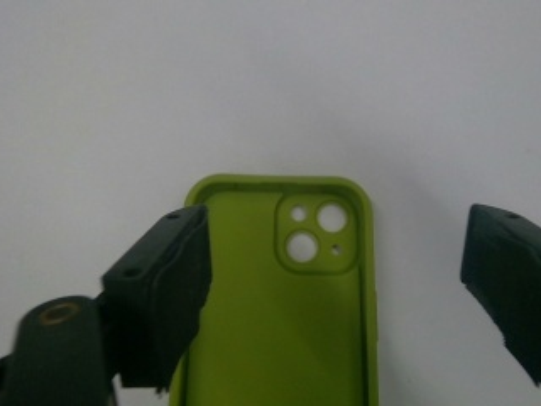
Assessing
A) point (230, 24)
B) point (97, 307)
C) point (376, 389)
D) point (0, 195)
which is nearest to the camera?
point (97, 307)

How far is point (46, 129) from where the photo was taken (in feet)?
0.570

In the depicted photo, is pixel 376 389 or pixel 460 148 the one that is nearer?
pixel 376 389

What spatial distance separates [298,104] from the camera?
17.6 cm

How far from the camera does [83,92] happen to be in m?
0.178

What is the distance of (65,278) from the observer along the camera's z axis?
15.7 centimetres

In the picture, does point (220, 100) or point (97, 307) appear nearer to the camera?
point (97, 307)

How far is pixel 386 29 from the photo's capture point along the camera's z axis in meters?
0.186

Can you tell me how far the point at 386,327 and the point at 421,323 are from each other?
1.5cm

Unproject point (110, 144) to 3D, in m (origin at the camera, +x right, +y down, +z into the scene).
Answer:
(-0.071, -0.026, 0.171)

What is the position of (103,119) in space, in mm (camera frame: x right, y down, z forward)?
(-75, -38, 175)

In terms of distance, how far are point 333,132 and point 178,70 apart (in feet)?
0.264

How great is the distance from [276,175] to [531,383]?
13.8 centimetres

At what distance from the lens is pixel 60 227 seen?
16.2 cm

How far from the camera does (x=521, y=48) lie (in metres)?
0.182

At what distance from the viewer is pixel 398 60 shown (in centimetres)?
18.1

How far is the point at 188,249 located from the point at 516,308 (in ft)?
0.237

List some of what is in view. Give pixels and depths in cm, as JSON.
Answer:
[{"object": "case", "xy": [284, 296], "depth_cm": 15.0}]
